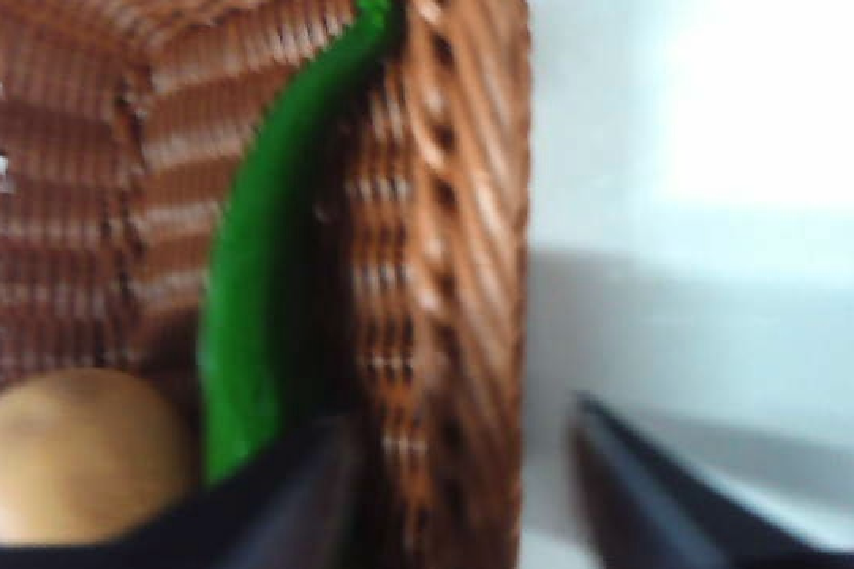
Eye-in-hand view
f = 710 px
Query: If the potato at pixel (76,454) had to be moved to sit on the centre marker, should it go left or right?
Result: Right
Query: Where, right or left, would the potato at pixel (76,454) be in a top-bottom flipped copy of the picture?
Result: Left
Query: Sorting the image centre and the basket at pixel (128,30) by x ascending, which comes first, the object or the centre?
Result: The object
